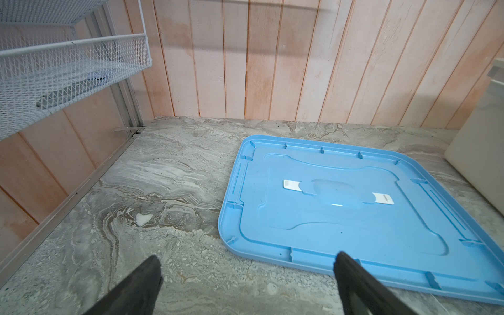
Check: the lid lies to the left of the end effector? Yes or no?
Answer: no
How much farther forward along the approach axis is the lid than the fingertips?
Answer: 0.151 metres
